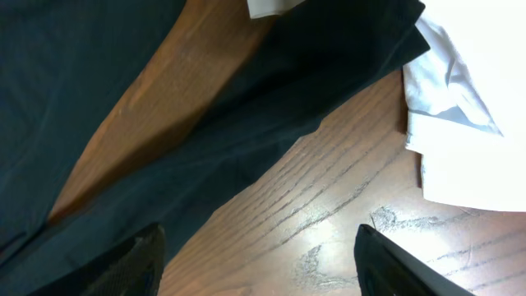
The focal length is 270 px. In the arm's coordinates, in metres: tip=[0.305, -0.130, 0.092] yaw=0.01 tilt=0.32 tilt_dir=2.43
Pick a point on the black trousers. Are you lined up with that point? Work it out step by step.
Black trousers: pixel (339, 42)
Going straight down, the gripper lands at: (296, 164)
Gap right in the image ≈ 0.025 m
Gap up in the image ≈ 0.083 m
Image right, in the arm's axes = (cos(yaw), sin(yaw)) = (cos(0.01), sin(0.01)) = (1.000, 0.010)
Image up, in the arm's axes = (-sin(yaw), cos(yaw)) = (-0.010, 1.000)
Move = gap right × image right + gap up × image up = 0.025 × (1.000, 0.010) + 0.083 × (-0.010, 1.000) = (0.024, 0.083) m
New position = tip + move = (0.305, -0.130) + (0.024, 0.083) = (0.329, -0.047) m
Distance to move = √(0.024² + 0.083²) = 0.086 m
Lined up (within 0.02 m)? 0.086 ≥ 0.02, so no
